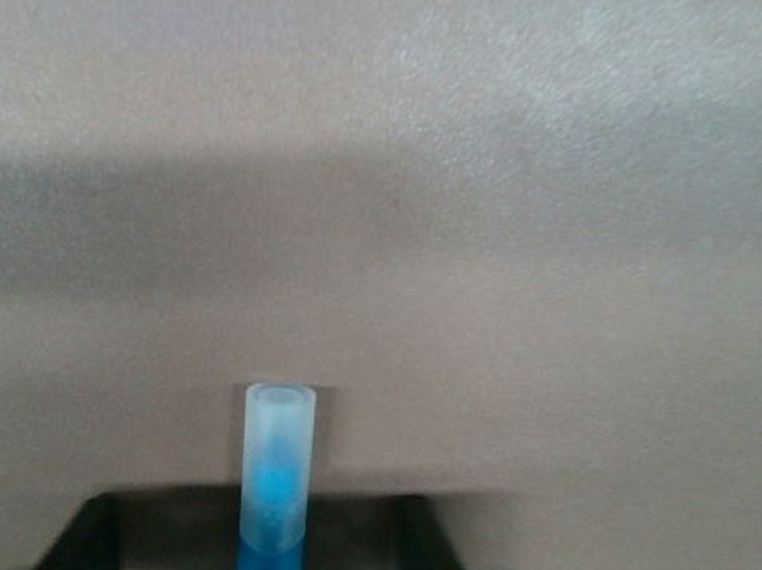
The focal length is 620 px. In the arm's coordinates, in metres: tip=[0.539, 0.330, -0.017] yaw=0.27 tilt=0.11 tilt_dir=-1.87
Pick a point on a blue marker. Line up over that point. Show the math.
Blue marker: pixel (273, 548)
Going straight down, the gripper lands at: (256, 517)
Offset right in the picture ≈ 0.006 m
Offset up in the picture ≈ 0.008 m, ignoring height (the point only appears below the landing spot because of the viewpoint)
Picture right, in the arm's axes = (cos(yaw), sin(yaw)) = (cos(0.27), sin(0.27)) = (0.964, 0.267)
Picture up, in the arm's axes = (-sin(yaw), cos(yaw)) = (-0.267, 0.964)
Move = offset right * picture right + offset up * picture up = 0.006 * (0.964, 0.267) + 0.008 * (-0.267, 0.964) = (0.004, 0.009) m
New position = tip + move = (0.539, 0.330) + (0.004, 0.009) = (0.543, 0.339) m
Distance to move = sqrt(0.004^2 + 0.009^2) = 0.010 m
Already lined up (within 0.02 m)? 0.010 < 0.02, so yes
